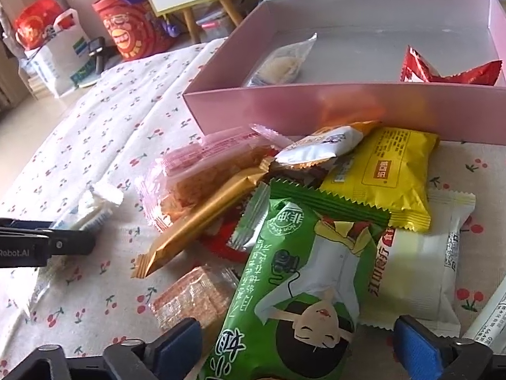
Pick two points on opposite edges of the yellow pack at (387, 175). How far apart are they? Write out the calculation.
Real size ≈ 5.1 cm
Endpoints: (333, 167), (426, 182)
Size in pixels = √((426 − 333)² + (182 − 167)²) = 94 px
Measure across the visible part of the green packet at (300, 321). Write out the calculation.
Real size ≈ 4.7 cm
Endpoints: (232, 301), (352, 337)
Size in pixels = √((352 − 232)² + (337 − 301)²) = 125 px
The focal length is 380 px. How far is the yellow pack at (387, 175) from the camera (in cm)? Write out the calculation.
Depth = focal length × real size / size in pixels = 380 × 5.1 / 94 = 20.6 cm
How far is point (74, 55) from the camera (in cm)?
142.7
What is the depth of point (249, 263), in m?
0.15
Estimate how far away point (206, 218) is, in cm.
20.1
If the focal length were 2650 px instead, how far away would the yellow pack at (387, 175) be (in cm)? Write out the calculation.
Depth = focal length × real size / size in pixels = 2650 × 5.1 / 94 = 143.8 cm
